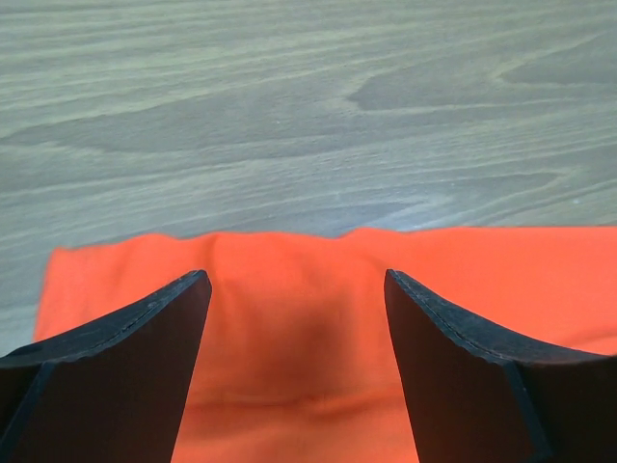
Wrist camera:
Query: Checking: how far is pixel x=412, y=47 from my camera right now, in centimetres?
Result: 24.1cm.
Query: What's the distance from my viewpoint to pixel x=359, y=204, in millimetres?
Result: 212mm.
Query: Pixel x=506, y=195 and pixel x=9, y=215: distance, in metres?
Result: 0.271m.
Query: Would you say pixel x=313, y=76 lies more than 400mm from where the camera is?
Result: No.
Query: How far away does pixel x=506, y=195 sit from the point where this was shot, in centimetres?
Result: 22.8cm.
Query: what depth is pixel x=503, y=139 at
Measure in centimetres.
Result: 23.7cm.
